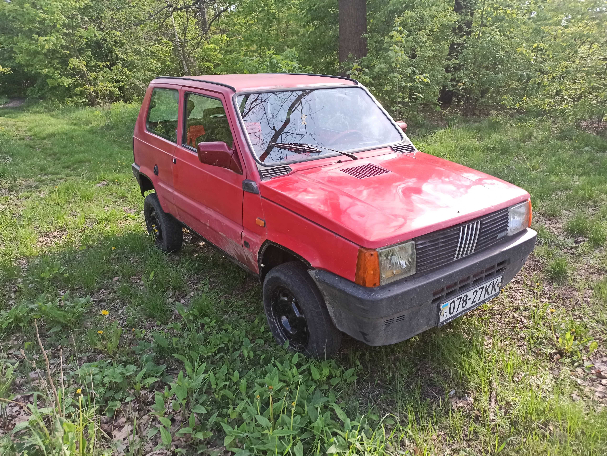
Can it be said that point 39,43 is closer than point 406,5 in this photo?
No

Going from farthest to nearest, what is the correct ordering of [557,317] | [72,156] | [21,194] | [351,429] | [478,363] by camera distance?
[72,156]
[21,194]
[557,317]
[478,363]
[351,429]

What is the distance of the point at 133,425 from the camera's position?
7.91 feet

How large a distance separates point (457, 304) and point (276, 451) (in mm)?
1380

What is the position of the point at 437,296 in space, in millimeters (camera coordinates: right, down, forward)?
(810, 413, 2469)

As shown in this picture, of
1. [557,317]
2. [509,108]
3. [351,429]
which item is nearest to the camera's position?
[351,429]

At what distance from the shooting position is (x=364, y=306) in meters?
2.23

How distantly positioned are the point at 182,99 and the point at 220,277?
1.77 m

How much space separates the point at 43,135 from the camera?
464 inches

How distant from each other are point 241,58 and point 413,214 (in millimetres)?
8311

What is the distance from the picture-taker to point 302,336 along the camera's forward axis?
287 centimetres

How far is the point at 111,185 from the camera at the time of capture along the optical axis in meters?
7.17

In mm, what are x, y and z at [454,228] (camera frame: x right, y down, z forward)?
(913, 0, 2469)

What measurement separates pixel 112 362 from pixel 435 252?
7.89 ft

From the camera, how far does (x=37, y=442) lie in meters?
2.08

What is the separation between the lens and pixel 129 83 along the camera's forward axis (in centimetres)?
1844

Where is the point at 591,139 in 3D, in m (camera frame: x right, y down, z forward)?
(5.53, -1.70, 7.85)

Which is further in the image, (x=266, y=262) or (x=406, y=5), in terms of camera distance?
(x=406, y=5)

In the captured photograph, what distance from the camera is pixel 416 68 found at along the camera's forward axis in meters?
9.95

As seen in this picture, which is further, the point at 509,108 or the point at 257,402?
the point at 509,108

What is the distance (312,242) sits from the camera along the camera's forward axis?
2.50 metres

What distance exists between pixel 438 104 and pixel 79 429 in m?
10.8

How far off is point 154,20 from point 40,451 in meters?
15.8
